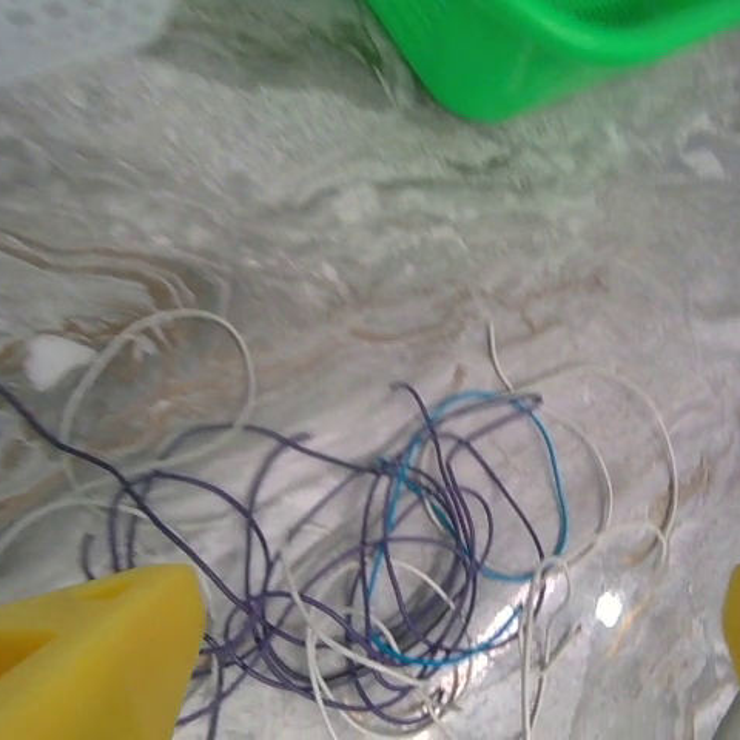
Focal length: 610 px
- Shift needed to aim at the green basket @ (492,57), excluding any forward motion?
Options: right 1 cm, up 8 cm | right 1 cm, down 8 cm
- right 1 cm, up 8 cm
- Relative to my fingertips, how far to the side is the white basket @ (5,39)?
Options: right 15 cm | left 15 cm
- left 15 cm
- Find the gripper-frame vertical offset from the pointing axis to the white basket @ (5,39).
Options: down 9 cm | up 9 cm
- up 9 cm
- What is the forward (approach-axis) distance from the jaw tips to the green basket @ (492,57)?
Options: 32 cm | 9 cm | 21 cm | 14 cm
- 21 cm
